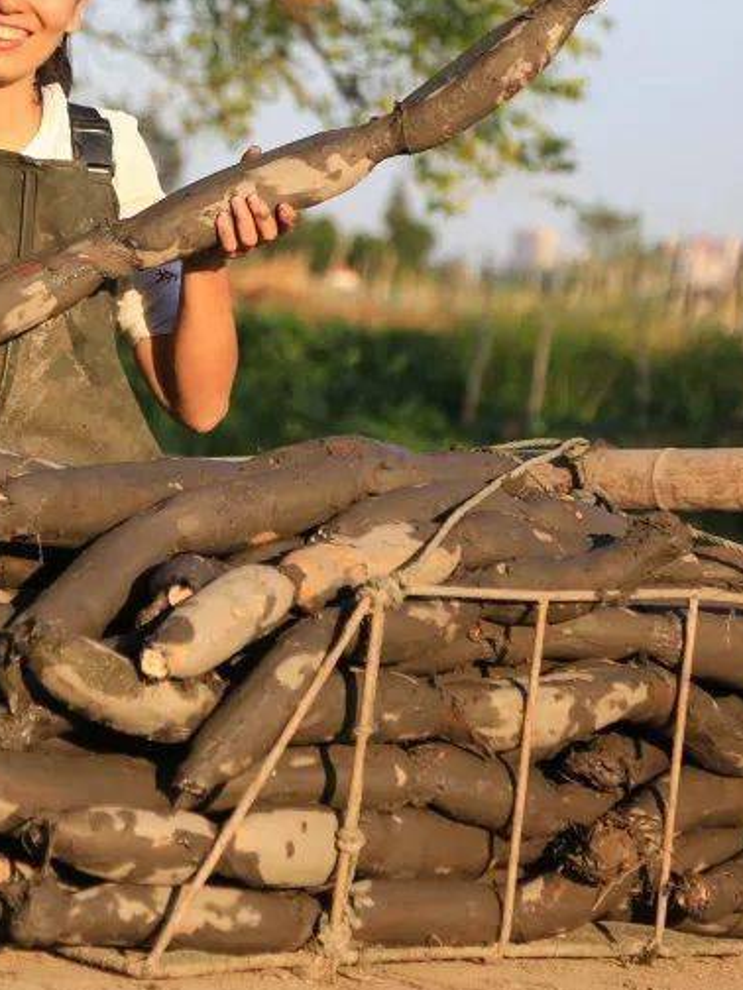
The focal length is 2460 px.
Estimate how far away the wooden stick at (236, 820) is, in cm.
270.5
